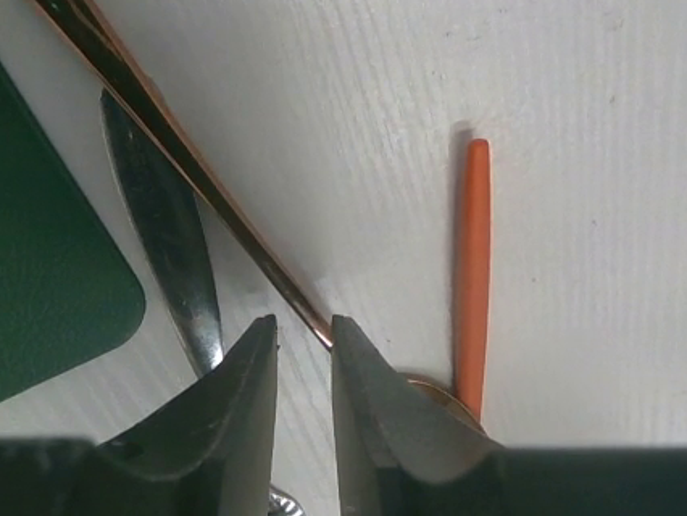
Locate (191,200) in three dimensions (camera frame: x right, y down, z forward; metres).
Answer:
(-0.034, -0.013, 0.138)

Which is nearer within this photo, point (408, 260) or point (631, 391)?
point (408, 260)

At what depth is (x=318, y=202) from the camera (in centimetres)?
14.6

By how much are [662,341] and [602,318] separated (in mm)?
26

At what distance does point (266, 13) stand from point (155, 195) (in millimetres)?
45

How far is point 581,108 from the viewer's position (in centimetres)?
14.9

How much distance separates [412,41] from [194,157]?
0.052 m

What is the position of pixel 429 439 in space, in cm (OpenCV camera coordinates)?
(1.1, 2.3, 8.0)

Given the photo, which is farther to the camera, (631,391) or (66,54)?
(631,391)

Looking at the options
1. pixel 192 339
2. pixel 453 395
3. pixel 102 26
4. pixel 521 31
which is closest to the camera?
pixel 102 26

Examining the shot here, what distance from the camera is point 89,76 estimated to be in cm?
12.1

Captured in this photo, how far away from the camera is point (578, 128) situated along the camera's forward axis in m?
0.152

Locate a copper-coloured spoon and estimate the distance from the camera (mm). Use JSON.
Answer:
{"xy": [113, 55], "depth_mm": 119}

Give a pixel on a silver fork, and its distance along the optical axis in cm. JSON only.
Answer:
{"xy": [170, 224], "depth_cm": 13.9}

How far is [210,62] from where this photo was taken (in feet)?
0.410

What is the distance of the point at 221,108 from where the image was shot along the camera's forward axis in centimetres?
13.0

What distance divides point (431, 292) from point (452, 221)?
21 mm

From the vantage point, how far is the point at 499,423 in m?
0.200

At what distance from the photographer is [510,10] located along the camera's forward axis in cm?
13.3

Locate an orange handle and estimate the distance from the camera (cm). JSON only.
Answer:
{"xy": [474, 265], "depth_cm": 16.0}
